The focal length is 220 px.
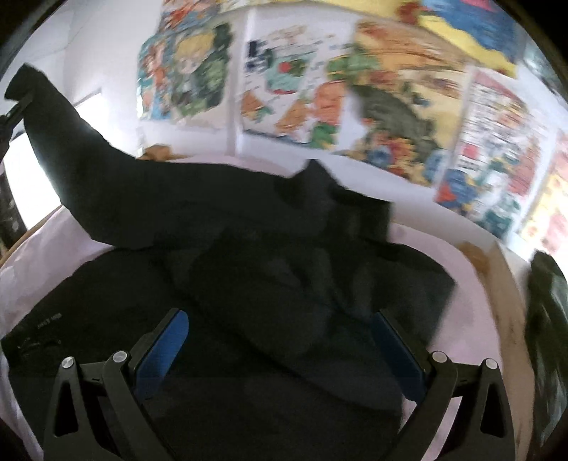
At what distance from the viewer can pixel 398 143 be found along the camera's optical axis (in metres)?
0.419

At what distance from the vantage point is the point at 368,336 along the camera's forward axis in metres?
0.230

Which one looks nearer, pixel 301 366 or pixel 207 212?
pixel 301 366

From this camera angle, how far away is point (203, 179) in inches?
14.10

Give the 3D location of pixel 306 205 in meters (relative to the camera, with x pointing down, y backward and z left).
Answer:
(-0.068, -0.382, -0.042)

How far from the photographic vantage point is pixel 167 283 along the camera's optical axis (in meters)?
0.254

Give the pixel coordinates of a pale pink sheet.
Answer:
[46, 245]

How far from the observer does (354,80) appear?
0.368 m

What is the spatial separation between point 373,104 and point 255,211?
363mm

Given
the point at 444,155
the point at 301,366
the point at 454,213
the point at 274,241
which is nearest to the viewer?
the point at 301,366

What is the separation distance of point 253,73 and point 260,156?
24.2cm

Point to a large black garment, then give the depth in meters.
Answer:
(277,270), 0.292 meters

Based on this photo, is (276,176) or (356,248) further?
(276,176)

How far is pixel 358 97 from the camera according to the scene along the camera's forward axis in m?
0.392

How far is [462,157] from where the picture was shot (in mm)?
355

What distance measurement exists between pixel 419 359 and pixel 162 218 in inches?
13.96

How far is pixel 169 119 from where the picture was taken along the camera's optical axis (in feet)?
1.991

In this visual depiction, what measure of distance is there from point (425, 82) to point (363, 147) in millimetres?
235

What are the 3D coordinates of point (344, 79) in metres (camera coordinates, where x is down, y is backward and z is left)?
(-0.371, -0.375, -0.139)
